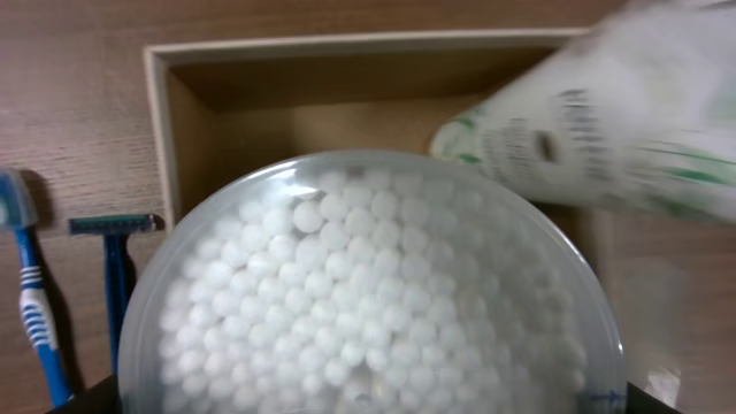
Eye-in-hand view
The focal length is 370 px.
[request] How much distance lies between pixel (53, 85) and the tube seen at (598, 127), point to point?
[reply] About 288 mm, straight-line.
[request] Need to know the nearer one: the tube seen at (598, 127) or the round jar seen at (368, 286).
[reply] The round jar, it seems.
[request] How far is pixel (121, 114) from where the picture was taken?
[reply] 230 mm, roughly.
